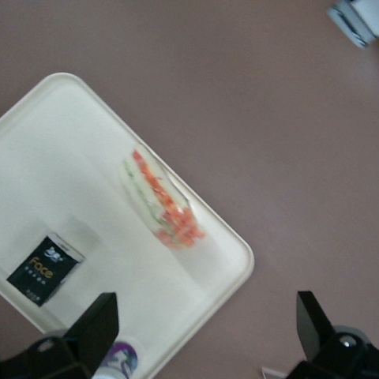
Please report the distance between the fingertips and the tray @ [21, 165]. 14.8 inches
Would the sandwich @ [162, 202] remain out ahead of the end effector after it moves 7 inches forward? Return a boolean. true
can u tell if the sandwich @ [162, 202] is left or right of gripper left
vertical offset of the sandwich @ [162, 202] from the tool axis in the tool frame? 0.4 inches up
